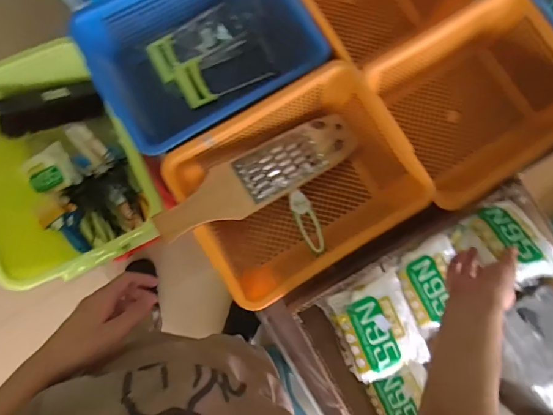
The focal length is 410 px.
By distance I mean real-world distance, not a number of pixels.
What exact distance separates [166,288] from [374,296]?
1.078 m

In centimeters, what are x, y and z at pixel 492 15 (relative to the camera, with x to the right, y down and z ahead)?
(40.4, -35.9, 75.8)

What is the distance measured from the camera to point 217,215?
651mm

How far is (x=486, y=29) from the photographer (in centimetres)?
78.5

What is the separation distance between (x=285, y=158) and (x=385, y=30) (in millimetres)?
428

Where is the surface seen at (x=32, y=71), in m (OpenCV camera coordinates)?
(-0.603, -0.335, 1.003)

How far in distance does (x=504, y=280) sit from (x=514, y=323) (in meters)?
0.201

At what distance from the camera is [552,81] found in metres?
0.781

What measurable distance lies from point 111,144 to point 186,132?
579 mm

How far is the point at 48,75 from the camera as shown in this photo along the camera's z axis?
1026mm

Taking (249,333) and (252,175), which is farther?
(249,333)

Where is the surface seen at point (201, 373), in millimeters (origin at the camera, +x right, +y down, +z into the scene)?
(-76, 168, 410)

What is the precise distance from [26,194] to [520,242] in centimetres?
117.8

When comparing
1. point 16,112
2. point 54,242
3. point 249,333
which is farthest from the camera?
point 249,333

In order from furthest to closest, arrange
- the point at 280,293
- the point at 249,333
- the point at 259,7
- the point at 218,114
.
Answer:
the point at 249,333, the point at 259,7, the point at 218,114, the point at 280,293

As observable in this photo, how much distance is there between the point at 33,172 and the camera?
1.094 meters

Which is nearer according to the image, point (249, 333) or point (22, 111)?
point (22, 111)

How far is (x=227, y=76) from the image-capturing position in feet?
2.649

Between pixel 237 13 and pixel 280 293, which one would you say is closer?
pixel 280 293

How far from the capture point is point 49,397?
1.258ft

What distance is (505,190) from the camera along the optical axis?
2.134ft

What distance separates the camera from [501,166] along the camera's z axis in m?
0.706

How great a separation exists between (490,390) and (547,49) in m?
0.644
